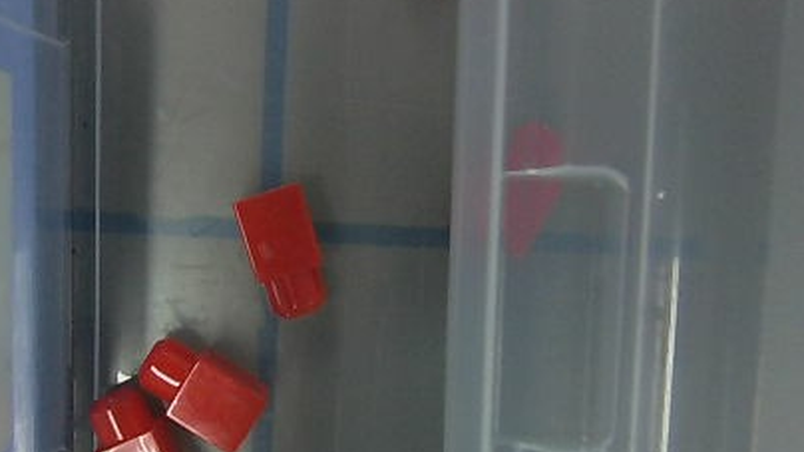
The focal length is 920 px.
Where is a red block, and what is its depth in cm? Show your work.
Location: (215, 401)
Edge pixels: (145, 359), (255, 423)
Size in pixels = √((255 − 145)² + (423 − 359)²) = 127 px
Real size ≈ 5.8 cm
Distance from the camera = focal length × real size / size in pixels = 920 × 5.8 / 127 = 42.0 cm
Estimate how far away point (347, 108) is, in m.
0.430
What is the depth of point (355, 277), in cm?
44.2
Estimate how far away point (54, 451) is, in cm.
44.0
